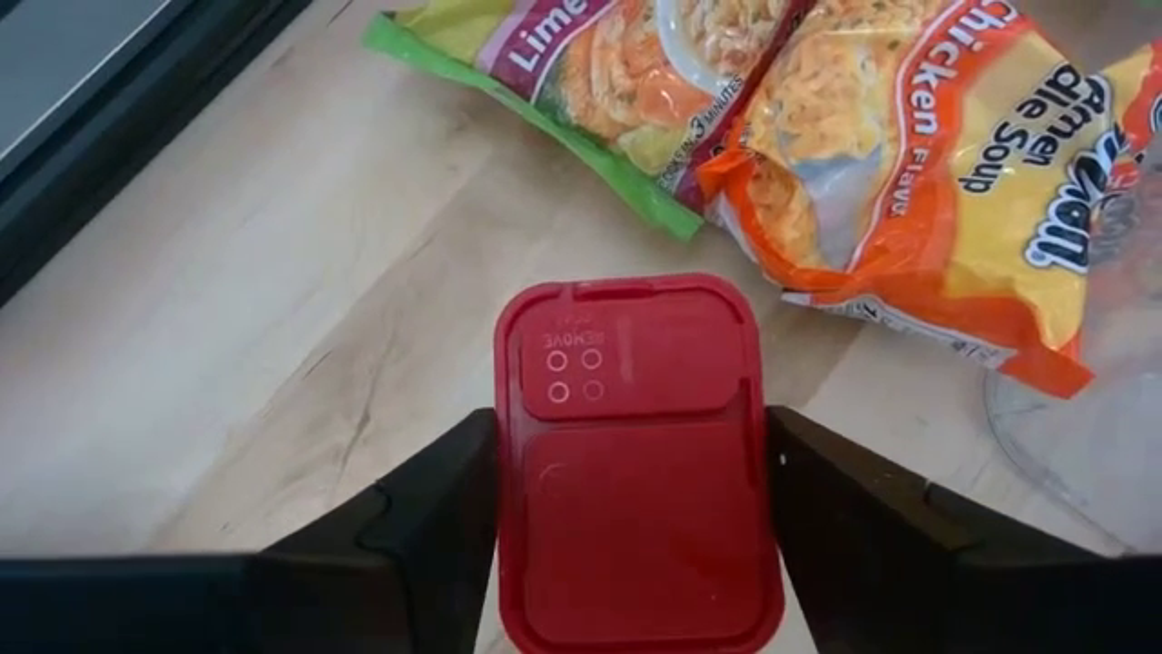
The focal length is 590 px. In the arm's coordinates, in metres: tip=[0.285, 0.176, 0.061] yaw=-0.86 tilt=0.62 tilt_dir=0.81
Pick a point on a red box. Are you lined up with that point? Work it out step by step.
Red box: at (634, 462)
Spot straight below the gripper: (639, 435)
Error right in the image ≈ -0.001 m
Error up in the image ≈ -0.006 m
Image right, in the arm's axes = (cos(yaw), sin(yaw)) = (cos(-0.86), sin(-0.86)) = (0.652, -0.758)
Image up, in the arm's axes = (-sin(yaw), cos(yaw)) = (0.758, 0.652)
Move = error right * image right + error up * image up = -0.001 * (0.652, -0.758) + (-0.006) * (0.758, 0.652) = (-0.005, -0.003) m
New position = tip + move = (0.285, 0.176) + (-0.005, -0.003) = (0.280, 0.173) m
Length of the move = sqrt((-0.005)^2 + (-0.003)^2) = 0.006 m
Lined up (within 0.02 m)? 0.006 < 0.02, so yes
